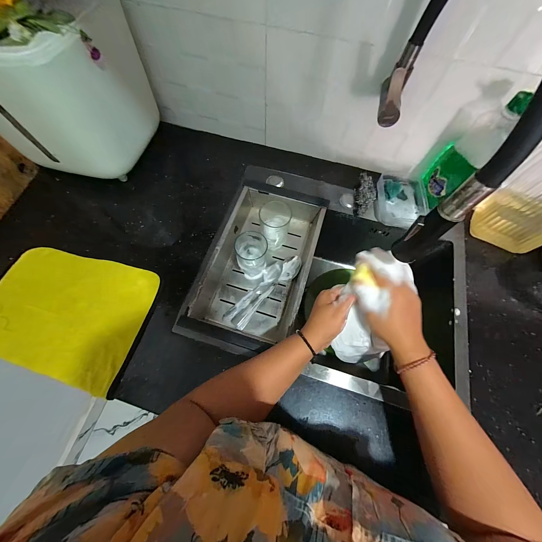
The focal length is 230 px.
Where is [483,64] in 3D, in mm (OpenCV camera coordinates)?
(336, -326, 365)

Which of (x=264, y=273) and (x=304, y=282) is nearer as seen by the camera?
(x=304, y=282)

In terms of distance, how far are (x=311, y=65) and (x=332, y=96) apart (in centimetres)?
6.6

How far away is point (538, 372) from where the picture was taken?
1.314 ft

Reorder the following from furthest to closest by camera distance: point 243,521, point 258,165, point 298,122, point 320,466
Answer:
point 258,165
point 298,122
point 320,466
point 243,521

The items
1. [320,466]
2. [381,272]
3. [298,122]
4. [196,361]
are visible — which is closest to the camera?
[320,466]

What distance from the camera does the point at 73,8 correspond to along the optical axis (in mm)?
353

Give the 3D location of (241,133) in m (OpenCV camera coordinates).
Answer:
(-0.076, -0.350, 0.586)

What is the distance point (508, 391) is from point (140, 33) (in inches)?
36.58

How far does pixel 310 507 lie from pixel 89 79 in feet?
2.051

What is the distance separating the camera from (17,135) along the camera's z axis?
40.1 centimetres

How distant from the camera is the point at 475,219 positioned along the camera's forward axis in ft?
1.682

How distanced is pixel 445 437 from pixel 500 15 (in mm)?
558

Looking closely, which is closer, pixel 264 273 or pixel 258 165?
pixel 264 273

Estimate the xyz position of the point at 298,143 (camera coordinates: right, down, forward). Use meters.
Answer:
(0.068, -0.312, 0.568)

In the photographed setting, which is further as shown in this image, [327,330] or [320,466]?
[327,330]

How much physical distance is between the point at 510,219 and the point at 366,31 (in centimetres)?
42.9

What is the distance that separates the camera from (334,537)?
0.614 feet

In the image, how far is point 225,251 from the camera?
1.708 feet

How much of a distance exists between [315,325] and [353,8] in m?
0.494

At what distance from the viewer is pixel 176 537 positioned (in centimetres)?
14.2

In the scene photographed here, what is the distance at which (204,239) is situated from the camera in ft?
1.614

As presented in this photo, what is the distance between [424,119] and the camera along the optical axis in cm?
45.4
